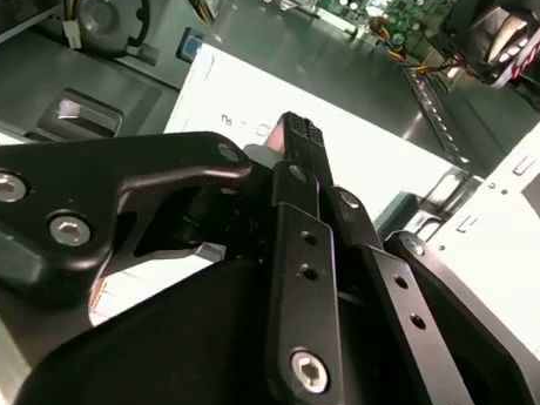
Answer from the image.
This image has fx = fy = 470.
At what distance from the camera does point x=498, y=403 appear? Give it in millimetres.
90 millimetres
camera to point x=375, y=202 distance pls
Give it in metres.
0.235 metres
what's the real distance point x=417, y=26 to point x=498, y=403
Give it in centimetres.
27.6 centimetres
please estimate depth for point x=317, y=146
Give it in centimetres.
14.9 centimetres
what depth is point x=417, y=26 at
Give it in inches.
12.2 inches
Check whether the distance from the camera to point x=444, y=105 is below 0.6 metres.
yep
